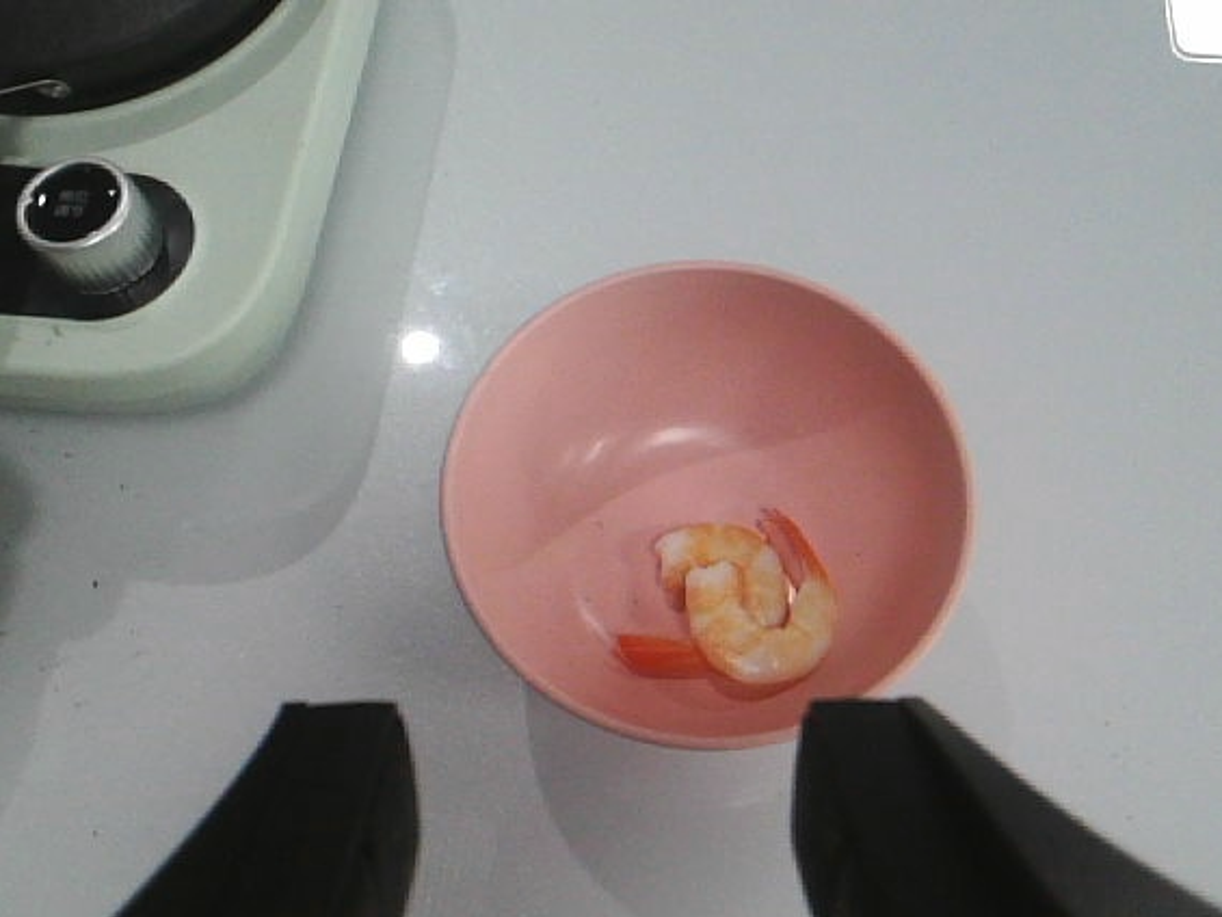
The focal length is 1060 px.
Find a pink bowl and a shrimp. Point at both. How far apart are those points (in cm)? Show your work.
Pink bowl: pixel (680, 394), depth: about 32.1 cm
Shrimp: pixel (751, 649), depth: about 29.1 cm
Gap in the image plane: about 7.4 cm
Depth gap = 32.1 - 29.1 = 3.0 cm
Distance = sqrt(gap in the image plane^2 + depth gap^2) = sqrt(7.4^2 + 3.0^2) = 8.0 cm
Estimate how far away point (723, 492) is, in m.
0.322
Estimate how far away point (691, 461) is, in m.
0.326
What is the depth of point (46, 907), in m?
0.296
